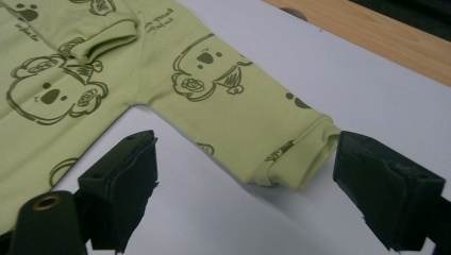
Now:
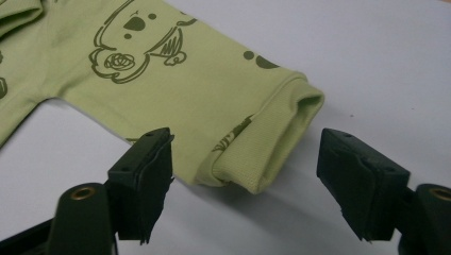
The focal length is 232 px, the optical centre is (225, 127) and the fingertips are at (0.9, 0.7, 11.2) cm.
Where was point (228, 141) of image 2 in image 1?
[278, 155]
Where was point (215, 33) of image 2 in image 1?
[265, 75]
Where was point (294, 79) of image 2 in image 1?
[324, 120]
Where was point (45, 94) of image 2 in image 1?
[138, 100]
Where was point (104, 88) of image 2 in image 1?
[182, 103]
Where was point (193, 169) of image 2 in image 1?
[247, 171]
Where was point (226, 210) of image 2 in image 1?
[268, 205]
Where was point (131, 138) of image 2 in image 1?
[200, 143]
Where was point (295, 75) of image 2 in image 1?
[325, 117]
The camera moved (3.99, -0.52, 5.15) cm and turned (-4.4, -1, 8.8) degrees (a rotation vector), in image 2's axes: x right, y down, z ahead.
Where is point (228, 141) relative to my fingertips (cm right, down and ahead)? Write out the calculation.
Same point in image 1: (278, 155)
Lens distortion: small
With the camera's turn undone = (278, 155) rotated by (4.4, 1, -8.8) degrees = (284, 128)
Shift in x = 284 − 228 = 56 px
Pixels from centre = 284 − 225 = 59 px
Depth = (focal length × move right − pixels from centre × move ahead) / shift = (232 × 3.99 − 59 × 5.15) / 56 = (925.68 − 303.85) / 56 = 621.83 / 56 = 11.1 cm
Right of the camera = (x − centre x) × depth / focal length = (228 − 225) × 11.1 / 232 = 0.1 cm
Down from the camera = (y − centre y) × depth / focal length = (141 − 127) × 11.1 / 232 = 0.7 cm
Offset = (right, down, depth) − fingertips = (0.1, 0.7, 11.1) − (0.9, 0.7, 11.2) = (-0.8, 0.0, -0.1) cm
Is that point where the fingertips would close? yes
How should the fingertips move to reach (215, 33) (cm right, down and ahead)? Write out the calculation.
Same point in image 1: (265, 75)
Lens distortion: small
With the camera's turn undone = (265, 75) rotated by (4.4, 1, -8.8) degrees = (260, 50)
Shift in x = 260 − 215 = 45 px
Pixels from centre = 260 − 225 = 35 px
Depth = (focal length × move right − pixels from centre × move ahead) / shift = (232 × 3.99 − 35 × 5.15) / 45 = (925.68 − 180.25) / 45 = 745.43 / 45 = 16.6 cm
Right of the camera = (x − centre x) × depth / focal length = (215 − 225) × 16.6 / 232 = -0.7 cm
Down from the camera = (y − centre y) × depth / focal length = (33 − 127) × 16.6 / 232 = -6.7 cm
Offset = (right, down, depth) − fingertips = (-0.7, -6.7, 16.6) − (0.9, 0.7, 11.2) = (-1.6, -7.4, 5.4) cm
Is that point where the fingertips would close? no
